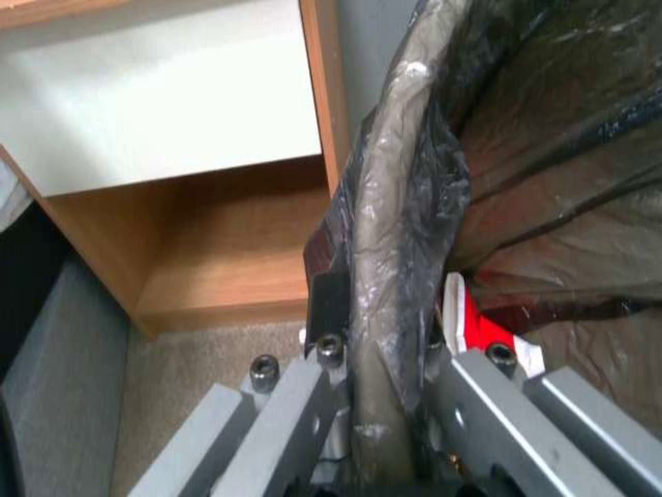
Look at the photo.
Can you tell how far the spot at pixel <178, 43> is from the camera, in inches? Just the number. 13.2
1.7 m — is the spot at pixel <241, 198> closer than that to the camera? yes
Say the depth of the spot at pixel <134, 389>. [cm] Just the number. 61.4
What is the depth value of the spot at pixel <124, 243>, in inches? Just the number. 23.5
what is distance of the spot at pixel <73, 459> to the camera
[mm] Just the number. 474
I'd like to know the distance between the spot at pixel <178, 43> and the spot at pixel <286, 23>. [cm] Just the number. 11.0
